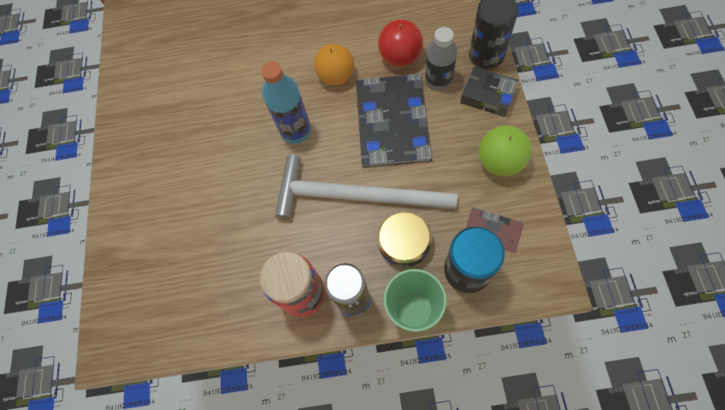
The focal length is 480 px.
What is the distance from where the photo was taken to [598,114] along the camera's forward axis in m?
1.611

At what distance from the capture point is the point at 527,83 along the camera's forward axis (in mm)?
1675

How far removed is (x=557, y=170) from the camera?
1.548m

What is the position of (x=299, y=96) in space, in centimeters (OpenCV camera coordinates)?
(-10.1, -17.4, 77.0)

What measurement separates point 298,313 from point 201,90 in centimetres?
48.6

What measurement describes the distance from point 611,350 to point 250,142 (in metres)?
1.142

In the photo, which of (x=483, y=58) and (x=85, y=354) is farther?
(x=483, y=58)

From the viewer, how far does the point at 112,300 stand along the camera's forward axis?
0.782m

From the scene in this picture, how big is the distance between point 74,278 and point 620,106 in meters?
1.885

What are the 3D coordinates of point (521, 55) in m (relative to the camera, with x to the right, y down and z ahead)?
(0.572, -0.538, 1.719)

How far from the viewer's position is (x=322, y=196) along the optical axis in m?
0.805

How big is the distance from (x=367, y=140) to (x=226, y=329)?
1.281 ft

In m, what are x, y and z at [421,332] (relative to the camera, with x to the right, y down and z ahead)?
(0.090, 0.194, 0.726)

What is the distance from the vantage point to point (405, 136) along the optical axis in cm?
83.8

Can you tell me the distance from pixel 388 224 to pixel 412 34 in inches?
13.54

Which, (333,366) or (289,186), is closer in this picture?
(289,186)

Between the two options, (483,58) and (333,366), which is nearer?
(483,58)

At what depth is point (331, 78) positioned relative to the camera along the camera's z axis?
85.7cm

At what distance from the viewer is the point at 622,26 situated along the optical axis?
173.1cm

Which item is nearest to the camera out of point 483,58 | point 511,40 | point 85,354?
point 85,354

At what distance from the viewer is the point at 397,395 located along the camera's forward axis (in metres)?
1.341

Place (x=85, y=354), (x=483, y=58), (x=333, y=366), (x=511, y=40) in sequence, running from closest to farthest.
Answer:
1. (x=85, y=354)
2. (x=483, y=58)
3. (x=333, y=366)
4. (x=511, y=40)

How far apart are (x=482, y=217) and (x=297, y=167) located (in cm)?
32.2
